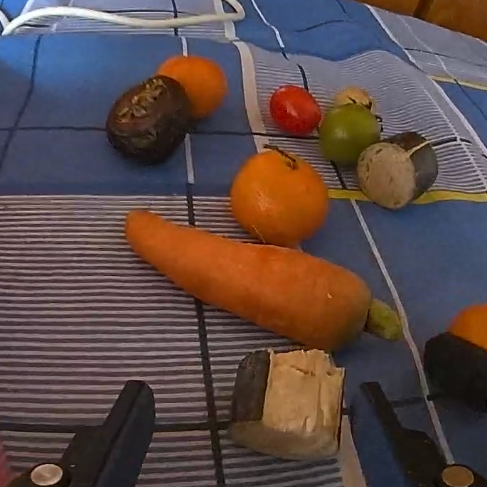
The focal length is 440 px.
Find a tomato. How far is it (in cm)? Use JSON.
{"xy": [296, 110], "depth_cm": 22.1}
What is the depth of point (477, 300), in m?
0.180
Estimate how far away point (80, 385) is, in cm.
12.7
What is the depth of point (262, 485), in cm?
11.9
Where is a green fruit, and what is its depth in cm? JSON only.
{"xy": [349, 133], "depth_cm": 20.9}
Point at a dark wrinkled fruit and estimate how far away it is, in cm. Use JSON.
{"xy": [148, 119], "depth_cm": 18.2}
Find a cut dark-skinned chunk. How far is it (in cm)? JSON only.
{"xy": [292, 405], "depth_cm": 11.1}
